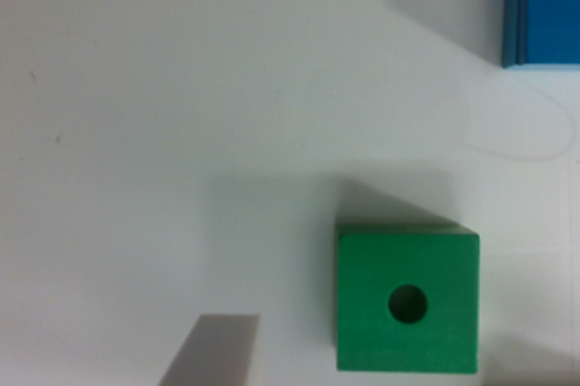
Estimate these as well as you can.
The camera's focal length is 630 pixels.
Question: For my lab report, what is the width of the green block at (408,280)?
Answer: Approx. 0.059 m

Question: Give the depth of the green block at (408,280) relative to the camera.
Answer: Approx. 0.265 m

